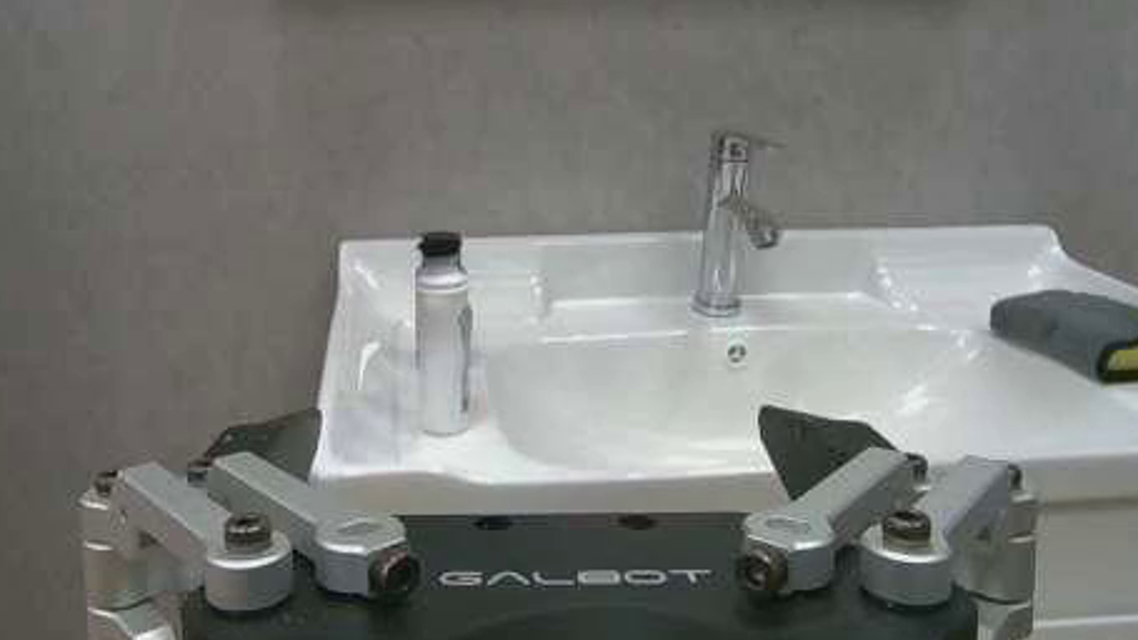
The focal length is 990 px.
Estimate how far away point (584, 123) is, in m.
1.060
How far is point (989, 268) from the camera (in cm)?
109.8
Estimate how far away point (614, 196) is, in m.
1.082
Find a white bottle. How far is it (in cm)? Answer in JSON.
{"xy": [441, 278], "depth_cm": 72.7}
